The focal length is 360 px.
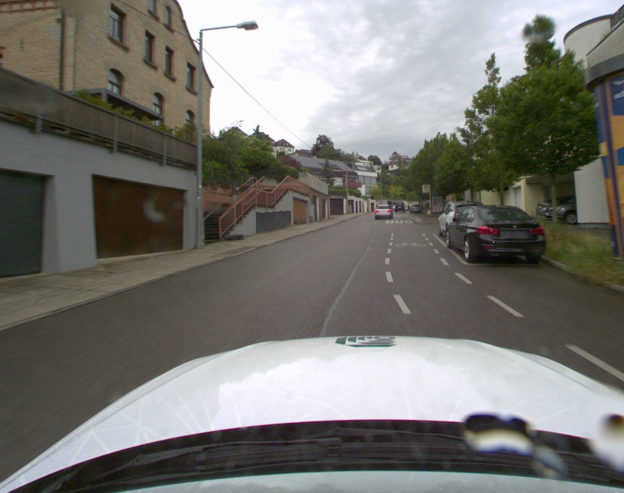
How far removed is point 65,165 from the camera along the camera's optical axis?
379 inches

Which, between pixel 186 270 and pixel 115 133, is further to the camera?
pixel 115 133

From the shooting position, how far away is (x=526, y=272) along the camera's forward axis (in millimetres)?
7420

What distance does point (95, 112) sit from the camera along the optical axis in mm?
10212

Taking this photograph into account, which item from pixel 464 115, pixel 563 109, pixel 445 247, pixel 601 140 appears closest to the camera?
pixel 601 140

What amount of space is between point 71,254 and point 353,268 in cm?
678

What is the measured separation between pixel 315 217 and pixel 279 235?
13.9 meters

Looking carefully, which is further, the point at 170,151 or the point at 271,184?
the point at 271,184

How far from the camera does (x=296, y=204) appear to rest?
94.1 feet

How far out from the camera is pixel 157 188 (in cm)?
1323

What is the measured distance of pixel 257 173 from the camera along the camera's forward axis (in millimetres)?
32686

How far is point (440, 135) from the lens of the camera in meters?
37.0

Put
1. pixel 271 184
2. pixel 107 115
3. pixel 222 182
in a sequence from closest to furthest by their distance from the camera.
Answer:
pixel 107 115 → pixel 222 182 → pixel 271 184

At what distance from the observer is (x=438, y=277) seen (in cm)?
715

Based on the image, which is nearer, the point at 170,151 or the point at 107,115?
the point at 107,115

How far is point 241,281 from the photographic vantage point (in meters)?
7.86

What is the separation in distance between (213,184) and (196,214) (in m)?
7.21

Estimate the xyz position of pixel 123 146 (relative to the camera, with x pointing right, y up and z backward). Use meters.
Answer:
(-5.48, 2.98, -11.34)

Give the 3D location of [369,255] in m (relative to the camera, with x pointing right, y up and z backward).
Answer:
(1.72, -0.23, -10.54)

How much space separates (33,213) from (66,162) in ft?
4.53

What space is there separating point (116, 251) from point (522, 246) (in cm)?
1100

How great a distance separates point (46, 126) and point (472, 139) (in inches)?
638

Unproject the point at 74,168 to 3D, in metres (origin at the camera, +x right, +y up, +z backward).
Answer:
(-5.90, 2.02, -9.91)
